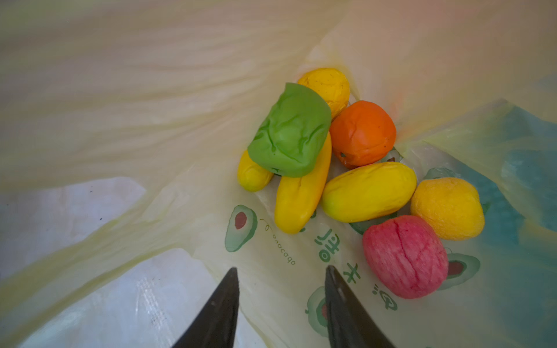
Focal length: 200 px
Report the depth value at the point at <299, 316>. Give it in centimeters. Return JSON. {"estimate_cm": 19.2}
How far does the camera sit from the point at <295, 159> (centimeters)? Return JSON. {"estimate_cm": 15.6}
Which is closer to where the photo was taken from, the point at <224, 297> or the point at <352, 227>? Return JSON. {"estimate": "point at <224, 297>"}
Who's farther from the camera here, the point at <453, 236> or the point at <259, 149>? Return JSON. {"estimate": "point at <453, 236>"}
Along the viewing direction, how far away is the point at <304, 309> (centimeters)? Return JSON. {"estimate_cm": 19.5}
